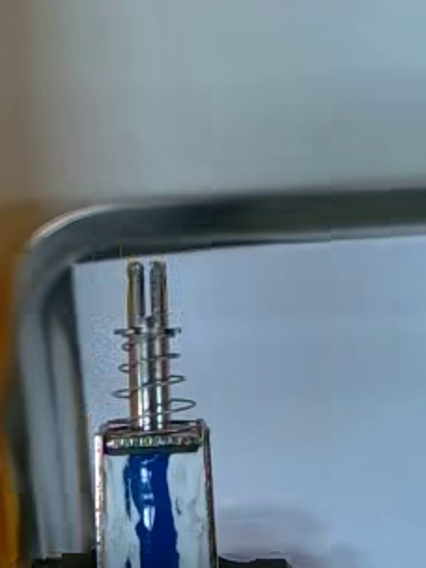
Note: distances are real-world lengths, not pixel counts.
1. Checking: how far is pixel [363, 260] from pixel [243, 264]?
3.9 cm.
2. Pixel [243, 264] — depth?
23.4 cm.
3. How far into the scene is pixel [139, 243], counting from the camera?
22.1 cm.
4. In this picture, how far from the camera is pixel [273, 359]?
24.5 cm.
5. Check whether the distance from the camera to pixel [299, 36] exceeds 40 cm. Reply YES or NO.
NO.
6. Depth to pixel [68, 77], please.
21.2 cm.
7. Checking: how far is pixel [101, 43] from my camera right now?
21.1 cm.
